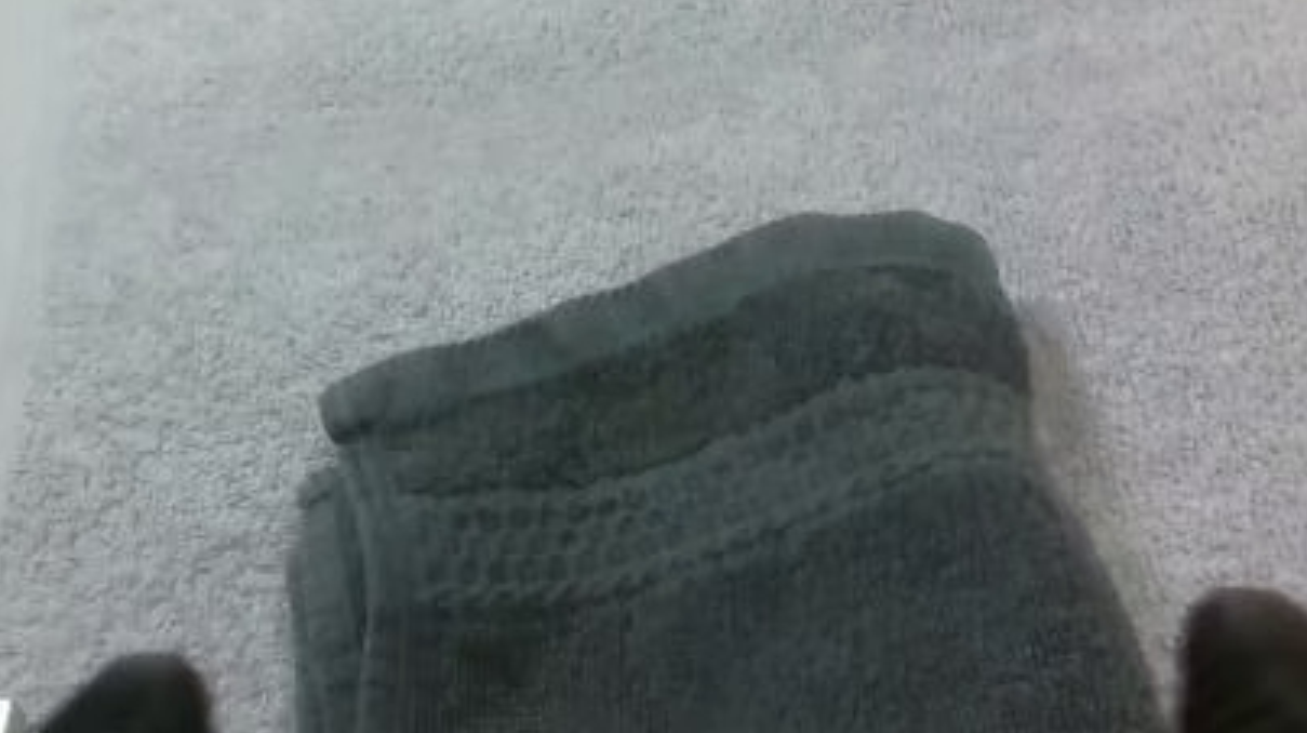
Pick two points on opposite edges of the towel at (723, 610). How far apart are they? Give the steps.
True size ≈ 13.8 cm
Opposite edges: (300, 717), (1070, 523)
Size in the image = sqrt((1070 - 300)^2 + (717 - 523)^2) = 794 px
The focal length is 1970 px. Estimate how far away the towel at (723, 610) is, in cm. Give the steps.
Distance = focal length * true size / size in the image = 1970 * 13.8 / 794 = 34.2 cm
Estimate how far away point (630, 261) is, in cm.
43.9
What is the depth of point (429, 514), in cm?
35.9
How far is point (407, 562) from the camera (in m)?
0.350
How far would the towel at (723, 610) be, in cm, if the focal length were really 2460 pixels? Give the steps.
Distance = focal length * true size / size in the image = 2460 * 13.8 / 794 = 42.8 cm
